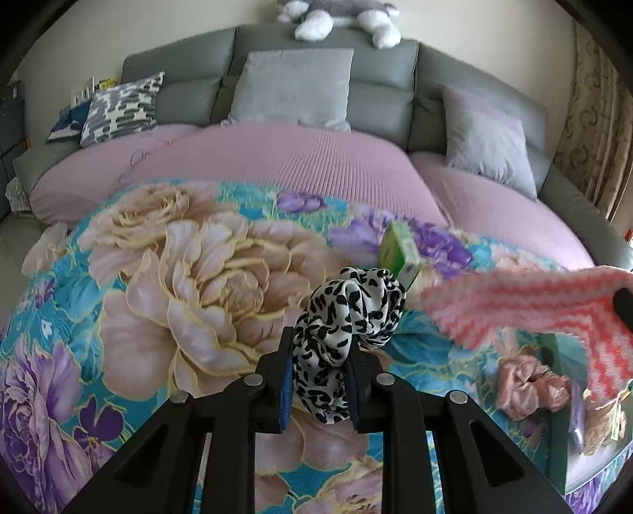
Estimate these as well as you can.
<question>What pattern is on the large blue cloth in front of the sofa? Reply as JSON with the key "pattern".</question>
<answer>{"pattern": "floral"}</answer>
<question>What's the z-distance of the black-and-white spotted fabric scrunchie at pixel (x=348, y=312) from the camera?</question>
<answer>10.0 centimeters</answer>
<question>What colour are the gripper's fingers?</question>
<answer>Mostly black</answer>
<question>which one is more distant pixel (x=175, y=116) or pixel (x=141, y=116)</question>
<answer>pixel (x=175, y=116)</answer>
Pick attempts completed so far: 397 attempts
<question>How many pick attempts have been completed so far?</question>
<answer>So far, 397 pick attempts have been completed.</answer>
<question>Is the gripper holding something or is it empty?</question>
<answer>The gripper is holding a piece of bunched fabric.</answer>
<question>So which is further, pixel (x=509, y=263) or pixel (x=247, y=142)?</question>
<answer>pixel (x=247, y=142)</answer>
